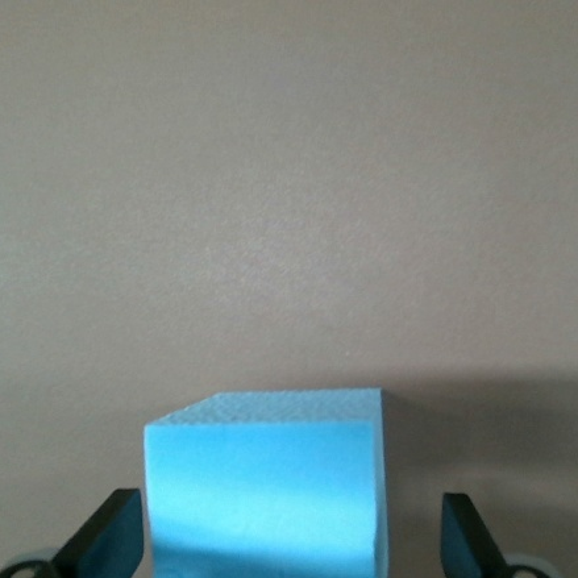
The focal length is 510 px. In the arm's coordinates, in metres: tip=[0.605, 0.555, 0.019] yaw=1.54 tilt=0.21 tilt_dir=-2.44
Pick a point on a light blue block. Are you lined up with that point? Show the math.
Light blue block: pixel (266, 481)
Spot straight below the gripper: (296, 503)
Error right in the picture ≈ 0.003 m
Error up in the picture ≈ 0.020 m
Picture right, in the arm's axes = (cos(yaw), sin(yaw)) = (cos(1.54), sin(1.54)) = (0.031, 1.000)
Picture up, in the arm's axes = (-sin(yaw), cos(yaw)) = (-1.000, 0.031)
Move = error right × picture right + error up × picture up = 0.003 × (0.031, 1.000) + 0.020 × (-1.000, 0.031) = (-0.020, 0.004) m
New position = tip + move = (0.605, 0.555) + (-0.020, 0.004) = (0.585, 0.559) m
Length of the move = √((-0.020)² + 0.004²) = 0.02040 m
Lined up (within 0.02 m)? 0.02040 ≥ 0.02, so no
